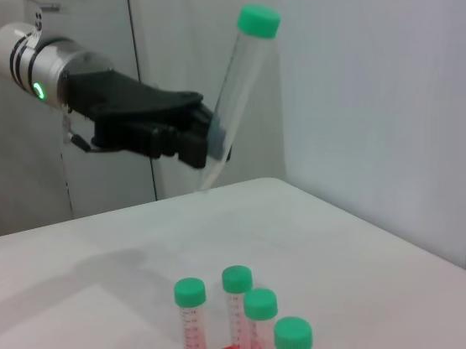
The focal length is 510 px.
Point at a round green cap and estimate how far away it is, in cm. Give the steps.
Position in the image: (191, 294)
Edge pixels: (174, 292), (205, 292)
Span in pixels = 205 − 174 = 31 px
True span ≈ 2.0 cm
Depth = focal length × true span / span in pixels = 510 × 2.0 / 31 = 32.9 cm
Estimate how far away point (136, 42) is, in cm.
197.7
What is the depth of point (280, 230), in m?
0.71
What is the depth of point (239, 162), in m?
1.32
